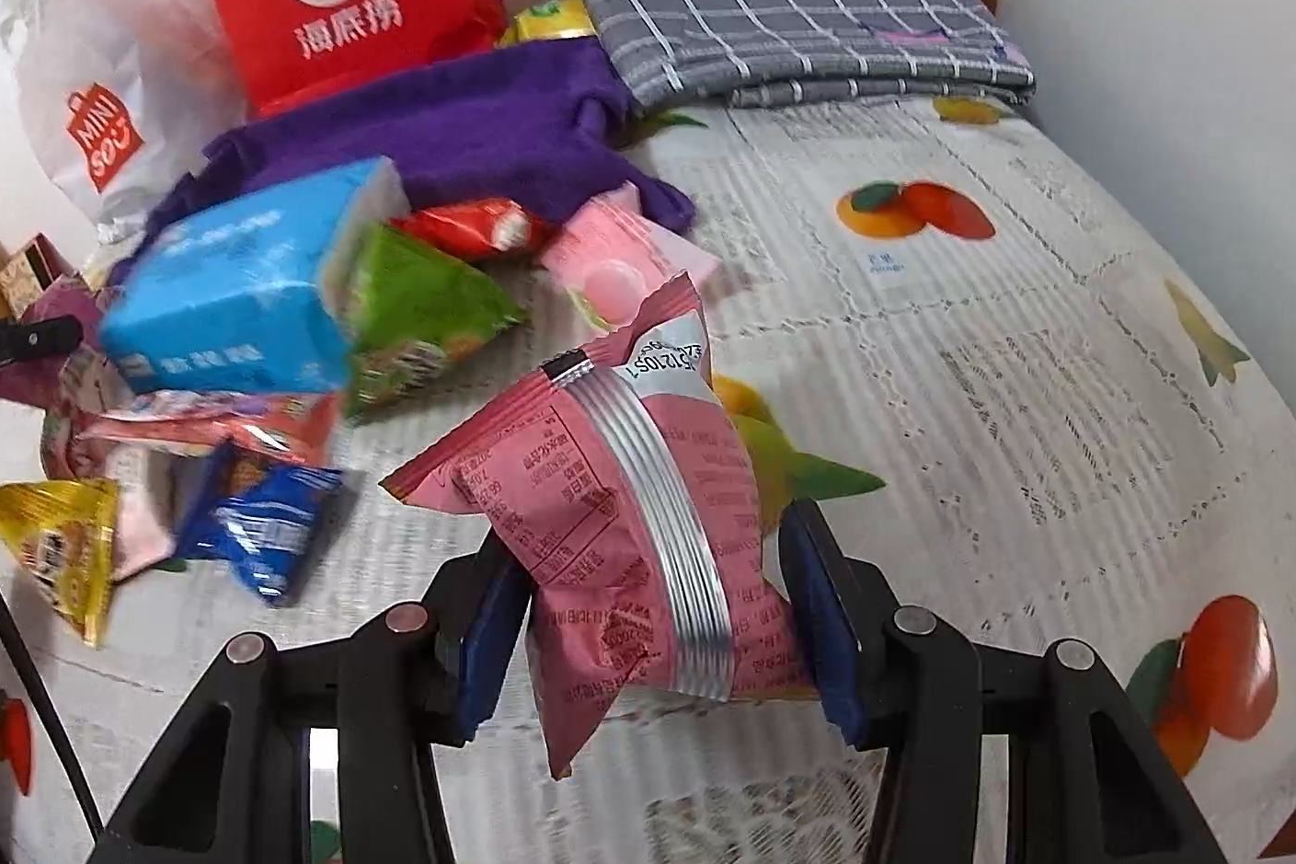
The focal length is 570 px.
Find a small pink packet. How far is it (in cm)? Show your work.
Location: (611, 256)
Endpoints: (583, 313), (660, 226)
Size in the image = √((660 − 583)² + (313 − 226)²) = 116 px
Physical size ≈ 4.5 cm
Depth = focal length × physical size / size in the image = 570 × 4.5 / 116 = 22.1 cm
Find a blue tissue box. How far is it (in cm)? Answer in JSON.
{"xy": [237, 293], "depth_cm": 16.4}
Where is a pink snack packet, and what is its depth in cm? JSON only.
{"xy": [611, 468], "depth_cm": 8.8}
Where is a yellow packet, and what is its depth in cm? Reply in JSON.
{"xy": [559, 16], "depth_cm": 38.2}
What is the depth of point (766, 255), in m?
0.23
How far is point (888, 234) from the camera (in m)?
0.24
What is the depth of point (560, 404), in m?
0.10
